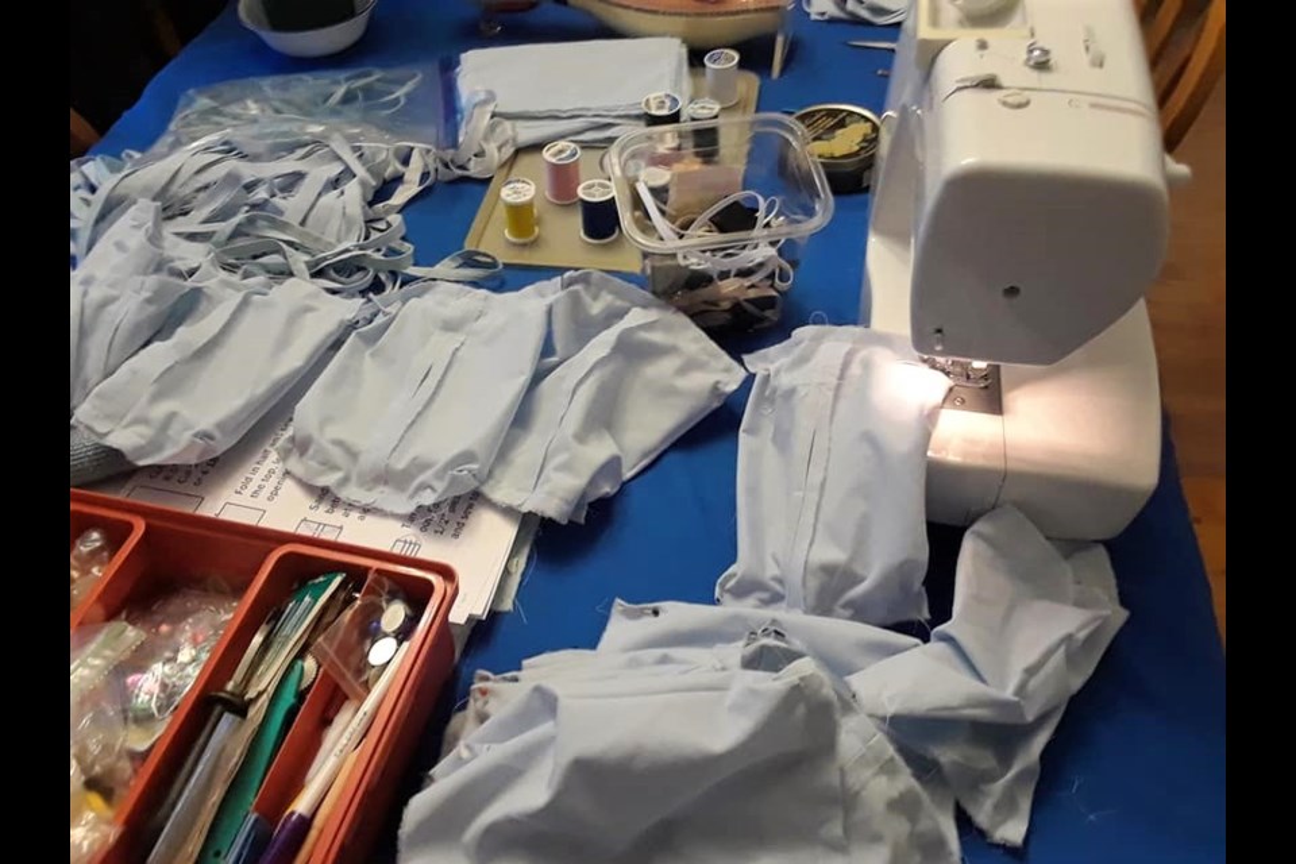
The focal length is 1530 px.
Find the true width of the clear plastic container.
A) 22.2 cm B) 34.2 cm C) 14.4 cm D) 9.4 cm
Answer: C
what's the real distance the round metal tin at pixel column 843, row 143 to the clear plastic container at pixel column 740, row 232
A) 36.8 cm B) 17.7 cm
Answer: B
